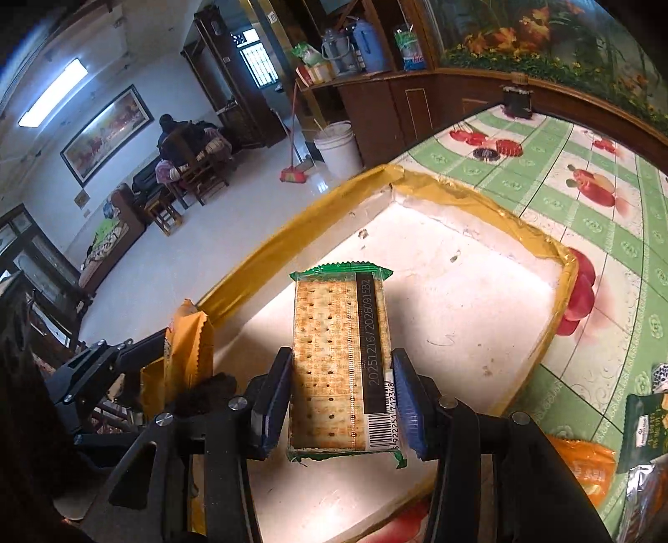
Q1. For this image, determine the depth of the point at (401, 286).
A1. 0.187 m

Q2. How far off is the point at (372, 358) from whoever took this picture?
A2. 0.111 m

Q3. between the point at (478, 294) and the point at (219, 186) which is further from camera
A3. the point at (219, 186)

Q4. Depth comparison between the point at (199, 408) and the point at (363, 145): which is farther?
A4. the point at (363, 145)

